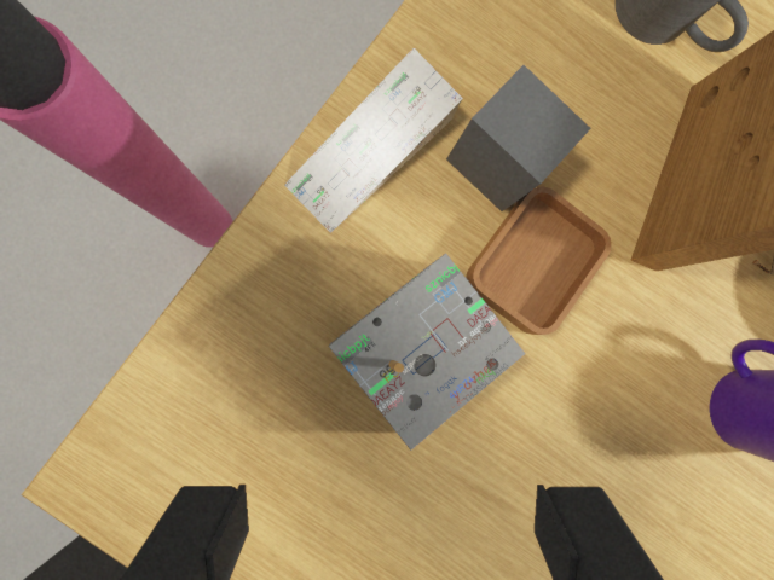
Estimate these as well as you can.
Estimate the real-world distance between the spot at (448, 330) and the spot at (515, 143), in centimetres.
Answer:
14.7 cm.
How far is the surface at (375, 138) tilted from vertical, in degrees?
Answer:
74 deg.
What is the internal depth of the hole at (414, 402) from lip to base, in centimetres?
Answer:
0.4 cm.
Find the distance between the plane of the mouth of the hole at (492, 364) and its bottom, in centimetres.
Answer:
0.7 cm.
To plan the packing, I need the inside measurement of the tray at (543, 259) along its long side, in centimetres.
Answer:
10.1 cm.
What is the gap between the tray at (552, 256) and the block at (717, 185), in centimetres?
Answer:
3.3 cm.
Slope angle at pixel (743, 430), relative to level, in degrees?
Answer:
87 deg.
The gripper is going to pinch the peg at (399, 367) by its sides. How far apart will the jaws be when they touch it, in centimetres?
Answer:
0.6 cm.
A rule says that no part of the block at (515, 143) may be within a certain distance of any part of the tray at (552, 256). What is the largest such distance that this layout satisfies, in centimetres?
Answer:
0.4 cm.
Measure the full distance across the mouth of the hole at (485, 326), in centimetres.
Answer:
0.9 cm.
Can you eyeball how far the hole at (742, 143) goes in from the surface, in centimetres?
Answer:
0.4 cm.
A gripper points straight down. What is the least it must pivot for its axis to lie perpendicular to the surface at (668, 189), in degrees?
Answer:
90 deg.
